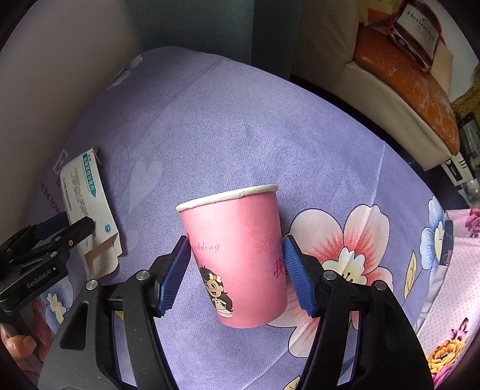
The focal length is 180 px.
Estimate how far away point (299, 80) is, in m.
0.653
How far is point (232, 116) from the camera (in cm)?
18.3
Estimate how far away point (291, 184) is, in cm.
16.6
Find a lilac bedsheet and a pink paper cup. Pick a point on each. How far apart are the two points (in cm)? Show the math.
Lilac bedsheet: pixel (185, 125), depth ≈ 18.3 cm
Pink paper cup: pixel (234, 235), depth ≈ 9.3 cm
Offset in the image plane ≈ 10.8 cm
Depth offset = 18.3 - 9.3 = 9.0 cm
Straight-line distance = √(offset in the image plane² + depth offset²) = √(10.8² + 9.0²) = 14.1 cm
